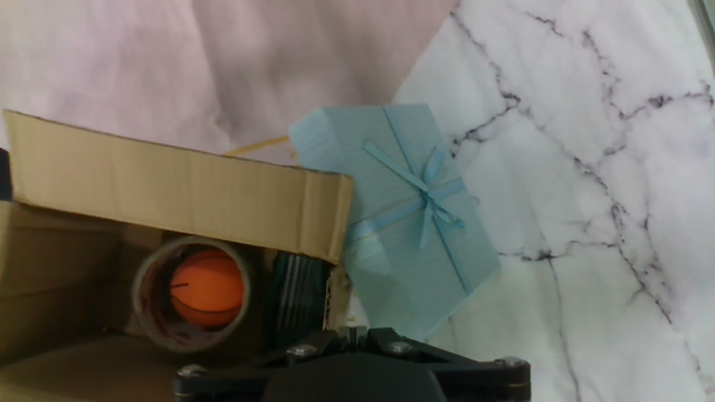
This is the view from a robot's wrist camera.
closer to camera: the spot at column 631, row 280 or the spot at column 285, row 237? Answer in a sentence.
Out of the spot at column 631, row 280 and the spot at column 285, row 237, closest to the camera is the spot at column 285, row 237.
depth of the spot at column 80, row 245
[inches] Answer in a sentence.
The spot at column 80, row 245 appears at a camera distance of 15.1 in.
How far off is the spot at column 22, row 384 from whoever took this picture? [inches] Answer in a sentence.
In camera coordinates, the spot at column 22, row 384 has a depth of 11.8 in.
